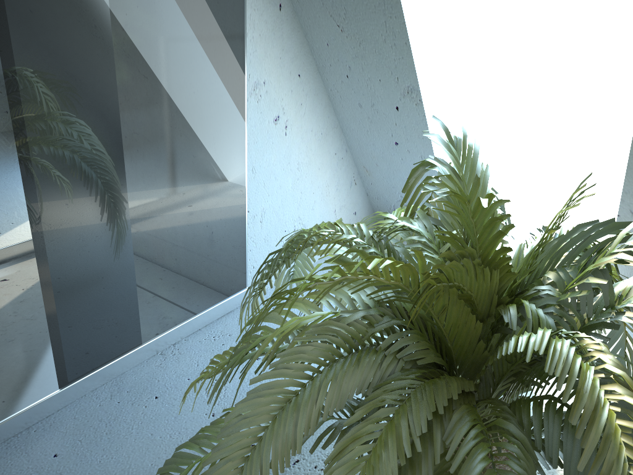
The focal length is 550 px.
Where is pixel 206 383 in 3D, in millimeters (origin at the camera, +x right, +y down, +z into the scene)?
(-331, 441, 1654)

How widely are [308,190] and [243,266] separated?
44cm

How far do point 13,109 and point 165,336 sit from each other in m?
0.86

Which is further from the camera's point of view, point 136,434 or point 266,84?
point 266,84

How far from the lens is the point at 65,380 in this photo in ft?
4.97

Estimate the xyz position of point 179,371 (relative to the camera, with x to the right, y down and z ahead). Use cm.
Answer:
(-43, 42, 170)

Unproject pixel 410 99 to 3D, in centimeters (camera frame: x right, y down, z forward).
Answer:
(33, -49, 195)

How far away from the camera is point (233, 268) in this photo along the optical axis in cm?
198

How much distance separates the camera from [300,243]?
40.1 inches

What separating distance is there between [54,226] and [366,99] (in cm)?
121

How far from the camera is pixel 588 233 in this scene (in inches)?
35.5

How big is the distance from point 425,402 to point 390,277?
192 millimetres

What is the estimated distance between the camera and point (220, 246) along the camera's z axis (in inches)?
74.7

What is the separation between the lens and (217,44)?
1637 millimetres

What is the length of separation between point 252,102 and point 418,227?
103cm

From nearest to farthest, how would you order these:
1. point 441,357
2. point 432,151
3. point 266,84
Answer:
point 441,357
point 266,84
point 432,151

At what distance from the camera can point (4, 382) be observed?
137 centimetres

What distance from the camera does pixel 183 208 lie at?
171 cm

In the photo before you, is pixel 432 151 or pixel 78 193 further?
pixel 432 151

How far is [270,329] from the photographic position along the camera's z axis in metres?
0.98

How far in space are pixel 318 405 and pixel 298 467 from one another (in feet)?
2.10

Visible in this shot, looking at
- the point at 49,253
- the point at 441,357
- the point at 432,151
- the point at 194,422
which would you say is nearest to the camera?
the point at 441,357

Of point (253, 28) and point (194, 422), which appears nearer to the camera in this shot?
point (194, 422)
